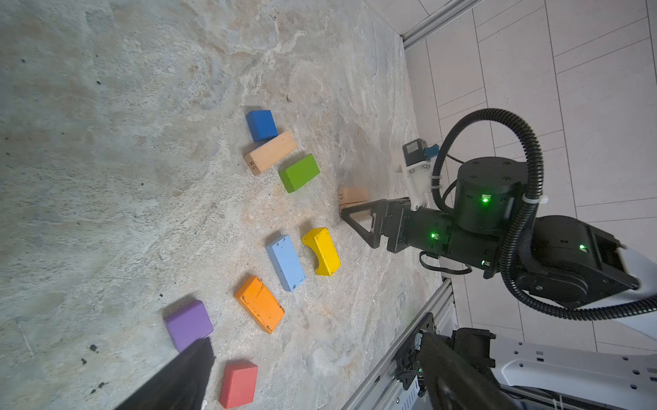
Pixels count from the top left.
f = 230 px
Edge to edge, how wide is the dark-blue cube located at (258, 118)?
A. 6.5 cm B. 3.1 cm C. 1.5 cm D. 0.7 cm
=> B
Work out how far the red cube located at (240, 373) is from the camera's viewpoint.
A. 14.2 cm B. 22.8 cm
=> B
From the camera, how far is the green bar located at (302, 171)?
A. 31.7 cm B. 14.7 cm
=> A
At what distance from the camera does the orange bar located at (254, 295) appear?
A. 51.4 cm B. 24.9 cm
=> B
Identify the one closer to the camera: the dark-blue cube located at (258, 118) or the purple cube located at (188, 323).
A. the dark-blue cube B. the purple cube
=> B
